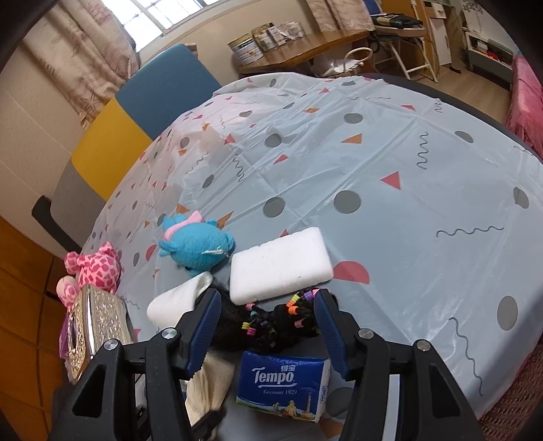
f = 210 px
Question: Could you figure out which of the cream cloth @ (209, 383) and the paper towel @ (176, 300) is farther away?
Answer: The paper towel

Question: What is the distance between the camera and the blue plush @ (197, 244)? Roughly is fine. Spell it out.
Answer: Twenty-two centimetres

Question: Between the pink spotted plush @ (93, 268) and the blue Tempo tissue pack @ (283, 385), which is at greater depth?
Answer: The pink spotted plush

Question: Can you tell how far the patterned tablecloth @ (390, 170) is from the camera? Roughly is fine. Spell it out.
Answer: Twenty-one centimetres

Question: I'm wondering how far the cream cloth @ (209, 383) is from the patterned tablecloth @ (390, 170). Roughly is fine. Spell it out.
Answer: Thirty centimetres

